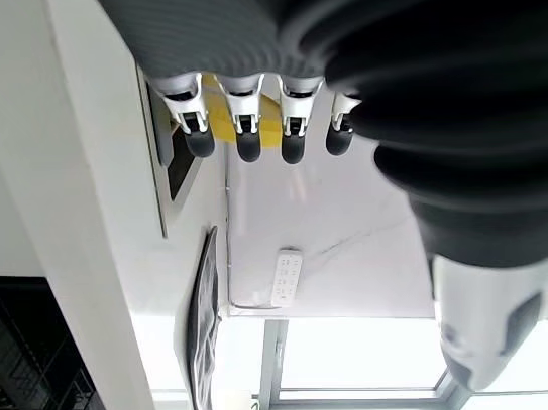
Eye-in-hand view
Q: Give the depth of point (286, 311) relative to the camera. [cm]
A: 110.6 centimeters
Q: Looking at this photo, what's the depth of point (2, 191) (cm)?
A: 25.4 centimeters
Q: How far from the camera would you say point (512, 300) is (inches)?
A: 3.2 inches
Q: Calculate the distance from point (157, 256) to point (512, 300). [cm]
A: 28.7 centimeters
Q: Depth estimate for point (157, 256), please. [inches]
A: 12.1 inches
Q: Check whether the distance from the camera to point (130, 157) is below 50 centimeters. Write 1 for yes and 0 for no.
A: 1
